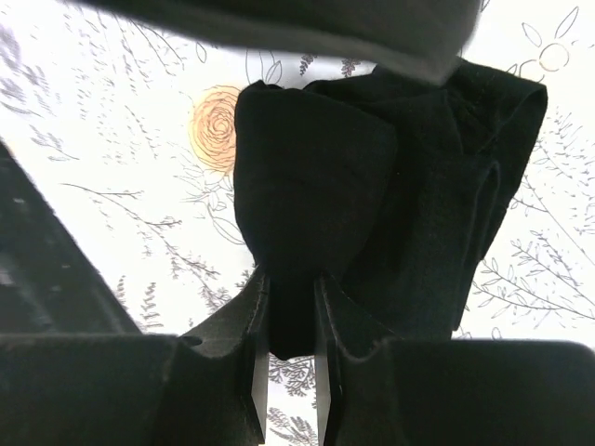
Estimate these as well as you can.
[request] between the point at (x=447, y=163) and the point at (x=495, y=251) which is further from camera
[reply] The point at (x=495, y=251).
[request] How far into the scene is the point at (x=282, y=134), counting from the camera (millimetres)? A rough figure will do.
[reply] 122 millimetres.
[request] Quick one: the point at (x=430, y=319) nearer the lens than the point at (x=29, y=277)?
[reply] Yes.
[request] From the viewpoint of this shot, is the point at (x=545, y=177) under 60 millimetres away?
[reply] No.
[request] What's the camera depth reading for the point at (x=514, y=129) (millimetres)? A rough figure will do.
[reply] 128 millimetres.
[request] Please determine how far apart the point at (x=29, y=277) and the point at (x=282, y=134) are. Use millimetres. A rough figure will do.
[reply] 206 millimetres.
